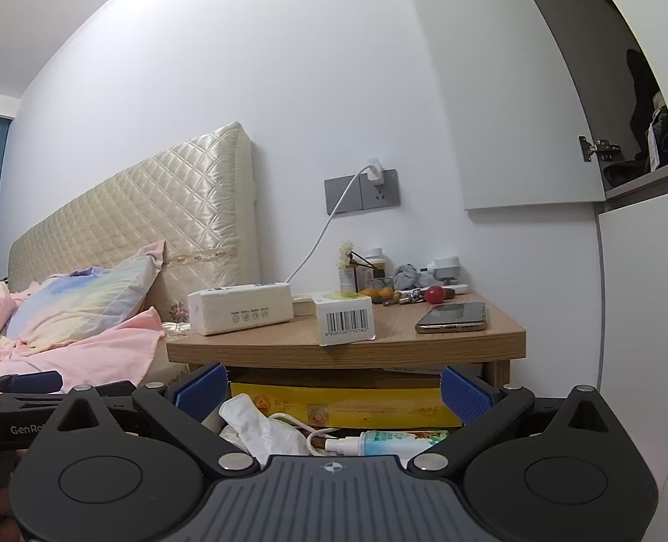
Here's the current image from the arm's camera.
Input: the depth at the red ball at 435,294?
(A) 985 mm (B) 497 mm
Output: B
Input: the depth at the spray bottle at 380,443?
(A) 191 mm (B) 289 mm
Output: B
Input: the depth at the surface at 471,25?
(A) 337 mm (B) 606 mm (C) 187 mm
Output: B
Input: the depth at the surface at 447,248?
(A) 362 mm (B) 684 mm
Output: B
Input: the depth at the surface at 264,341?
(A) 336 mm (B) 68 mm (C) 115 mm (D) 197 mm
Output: A
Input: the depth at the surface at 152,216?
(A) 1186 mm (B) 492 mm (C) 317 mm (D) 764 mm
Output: D
